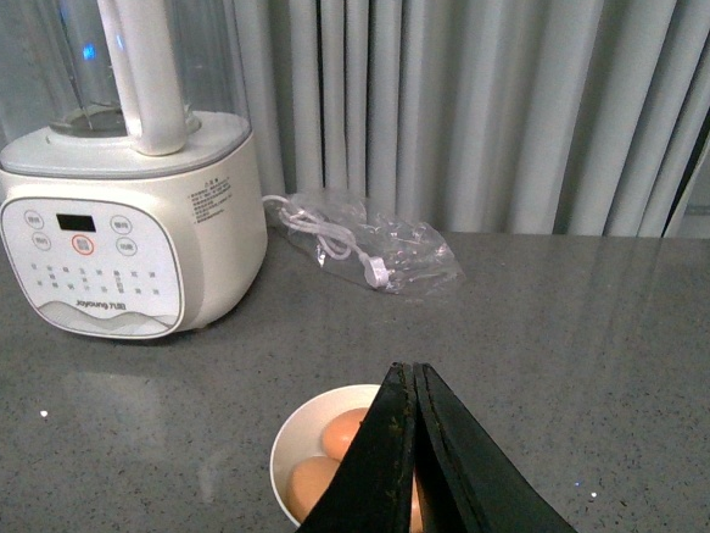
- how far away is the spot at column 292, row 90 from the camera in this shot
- 58.8 centimetres.
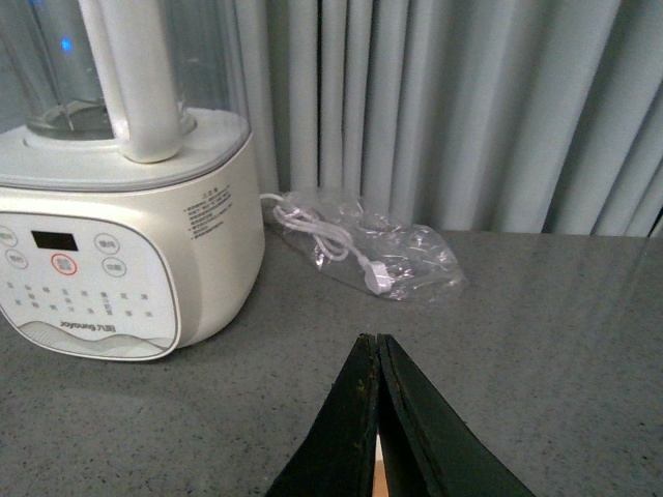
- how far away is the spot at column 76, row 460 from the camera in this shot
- 28.3 centimetres.
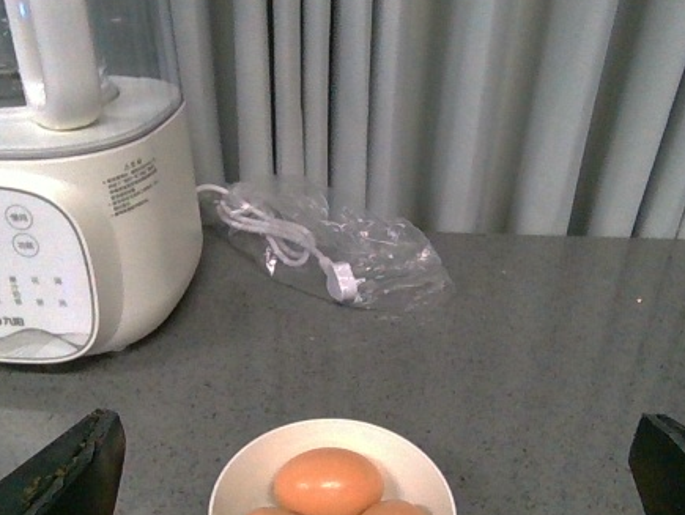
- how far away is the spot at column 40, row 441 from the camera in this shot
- 38.7 centimetres.
